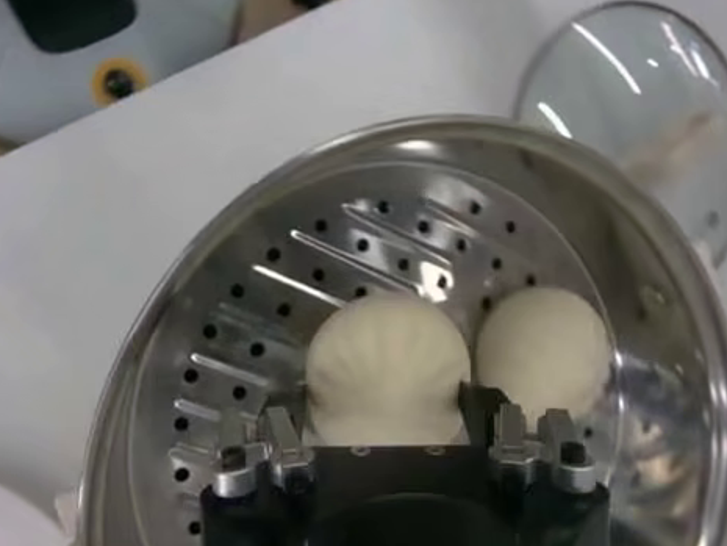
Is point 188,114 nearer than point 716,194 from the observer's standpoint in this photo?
Yes

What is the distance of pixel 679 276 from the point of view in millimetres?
253

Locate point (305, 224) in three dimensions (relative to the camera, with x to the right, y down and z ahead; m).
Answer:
(-0.029, -0.024, 0.263)

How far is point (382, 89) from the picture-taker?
1.418ft

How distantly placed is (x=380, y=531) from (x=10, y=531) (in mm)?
341

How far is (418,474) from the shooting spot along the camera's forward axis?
15.0cm

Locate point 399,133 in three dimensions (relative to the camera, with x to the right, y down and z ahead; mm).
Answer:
(14, -54, 202)

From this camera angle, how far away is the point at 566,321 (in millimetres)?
272

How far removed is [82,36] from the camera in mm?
796

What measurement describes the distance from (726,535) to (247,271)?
27.9 centimetres

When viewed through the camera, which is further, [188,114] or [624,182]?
[188,114]

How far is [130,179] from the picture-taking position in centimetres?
37.5

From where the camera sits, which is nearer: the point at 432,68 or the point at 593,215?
the point at 593,215

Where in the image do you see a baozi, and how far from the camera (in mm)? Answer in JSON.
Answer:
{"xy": [386, 359], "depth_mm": 234}

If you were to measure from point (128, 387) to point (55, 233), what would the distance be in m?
0.22

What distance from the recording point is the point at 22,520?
1.103ft

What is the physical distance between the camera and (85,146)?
0.37m

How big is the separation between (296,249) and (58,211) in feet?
0.69
